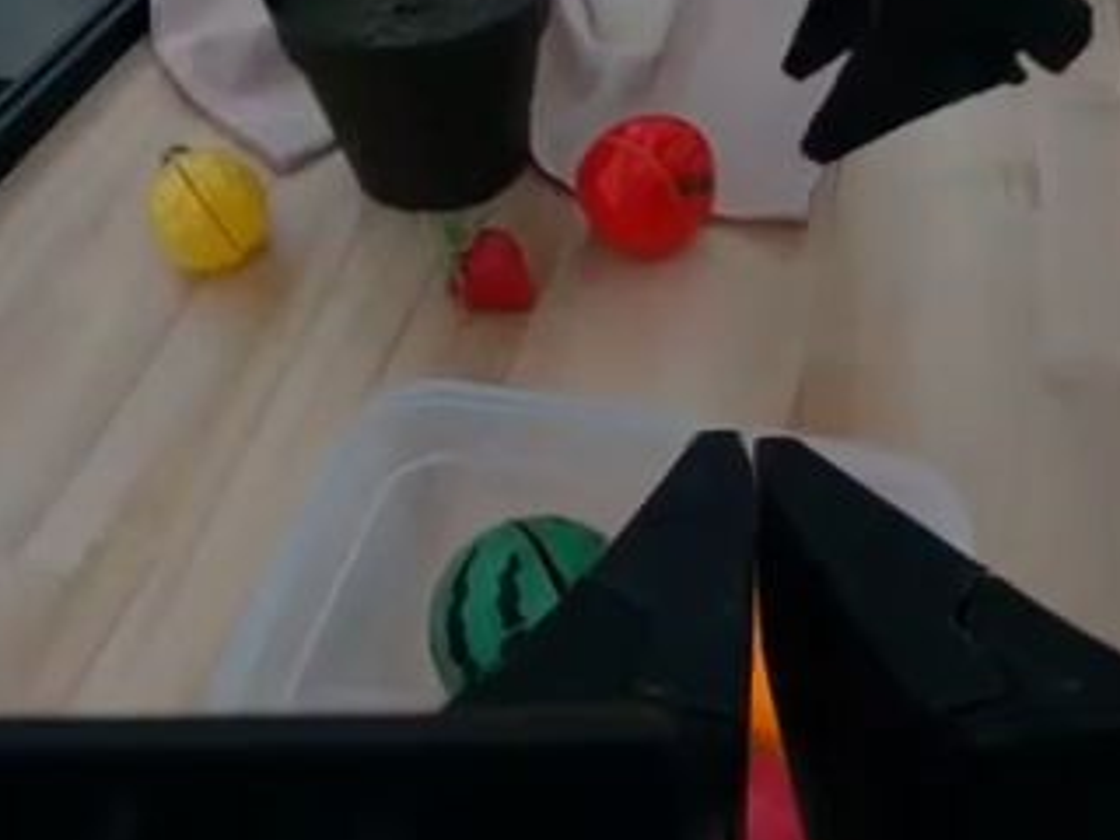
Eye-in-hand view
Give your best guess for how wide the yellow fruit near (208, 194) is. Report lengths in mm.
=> About 46 millimeters across.
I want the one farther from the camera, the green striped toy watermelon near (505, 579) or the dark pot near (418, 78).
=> The dark pot is the farther one.
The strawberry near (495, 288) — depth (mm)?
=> 459 millimeters or so.
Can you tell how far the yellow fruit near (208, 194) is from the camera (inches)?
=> 18 inches.
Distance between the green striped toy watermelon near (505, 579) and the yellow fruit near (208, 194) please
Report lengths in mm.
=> About 242 millimeters, straight-line.
